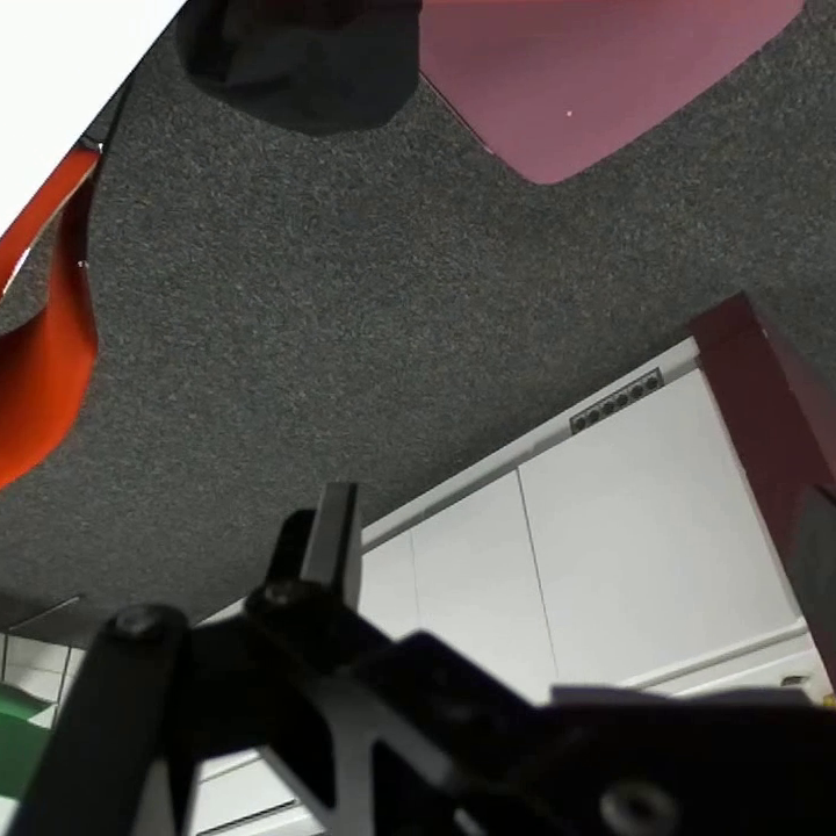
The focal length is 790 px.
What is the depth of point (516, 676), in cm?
209.6
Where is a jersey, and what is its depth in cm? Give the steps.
Position in the image: (304, 64)
Opposite edges: (184, 68), (418, 68)
Apparent span = 418 - 184 = 234 px
True span ≈ 19.7 cm
Distance from the camera = focal length * true span / apparent span = 790 * 19.7 / 234 = 66.5 cm
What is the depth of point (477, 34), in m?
0.96
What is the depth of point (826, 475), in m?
1.74
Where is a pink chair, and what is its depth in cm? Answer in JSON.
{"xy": [597, 87], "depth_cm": 103.8}
